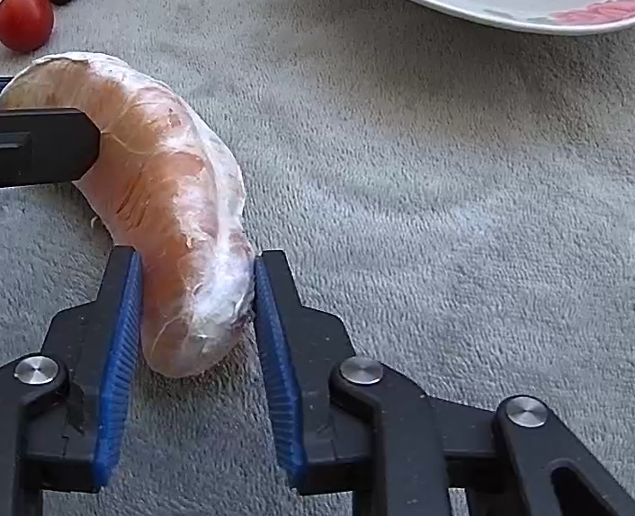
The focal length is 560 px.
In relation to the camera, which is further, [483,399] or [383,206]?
[383,206]

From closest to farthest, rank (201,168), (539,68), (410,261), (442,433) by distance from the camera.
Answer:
(442,433) → (201,168) → (410,261) → (539,68)

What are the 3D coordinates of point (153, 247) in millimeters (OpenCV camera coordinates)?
(-36, -2, 119)

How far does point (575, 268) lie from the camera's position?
5.62 inches

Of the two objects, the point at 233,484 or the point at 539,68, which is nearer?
the point at 233,484

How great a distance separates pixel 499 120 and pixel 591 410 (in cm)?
9.2

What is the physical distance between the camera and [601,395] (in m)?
0.127

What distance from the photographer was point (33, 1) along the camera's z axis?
0.173 m

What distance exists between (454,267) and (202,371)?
6.9 centimetres

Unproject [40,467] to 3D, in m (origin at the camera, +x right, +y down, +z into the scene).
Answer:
(-0.036, 0.031, 0.067)

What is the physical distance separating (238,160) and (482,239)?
0.074 meters

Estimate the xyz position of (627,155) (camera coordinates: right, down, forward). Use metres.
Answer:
(0.103, -0.026, 0.159)

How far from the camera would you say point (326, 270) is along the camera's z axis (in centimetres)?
14.4

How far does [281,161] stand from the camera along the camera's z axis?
161 millimetres

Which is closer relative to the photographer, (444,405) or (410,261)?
(444,405)

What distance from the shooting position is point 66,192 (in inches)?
6.04

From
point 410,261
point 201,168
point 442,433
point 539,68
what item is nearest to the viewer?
point 442,433

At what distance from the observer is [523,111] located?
0.552ft

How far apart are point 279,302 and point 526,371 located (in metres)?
0.069

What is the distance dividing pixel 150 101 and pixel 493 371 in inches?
4.26

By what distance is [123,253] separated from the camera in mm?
112

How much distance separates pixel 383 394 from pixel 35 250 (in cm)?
11.2

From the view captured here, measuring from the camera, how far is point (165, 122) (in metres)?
0.125
